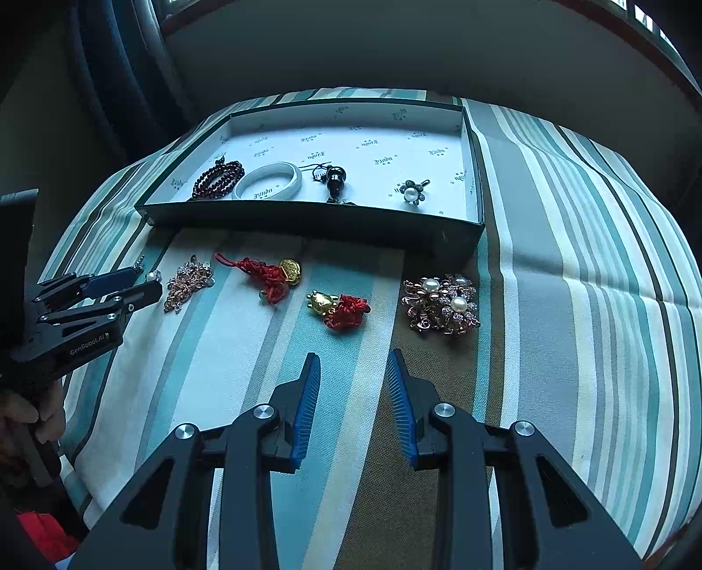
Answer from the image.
- Depth-wise, which is further back, the point at [390, 118] or the point at [407, 279]?
- the point at [390, 118]
- Estimate depth: the point at [266, 172].
- 0.243 m
- Find the depth of the point at [324, 97].
- 0.377 m
- How far apart are the point at [390, 118] and the point at [407, 279] in real space, point to point?
- 0.231 m
